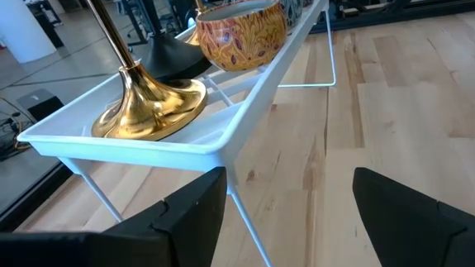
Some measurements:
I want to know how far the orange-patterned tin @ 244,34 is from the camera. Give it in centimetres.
17.2
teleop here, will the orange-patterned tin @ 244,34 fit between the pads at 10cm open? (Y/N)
Y
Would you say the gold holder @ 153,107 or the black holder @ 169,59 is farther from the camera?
black holder
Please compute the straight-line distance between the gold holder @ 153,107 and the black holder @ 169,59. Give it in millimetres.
61
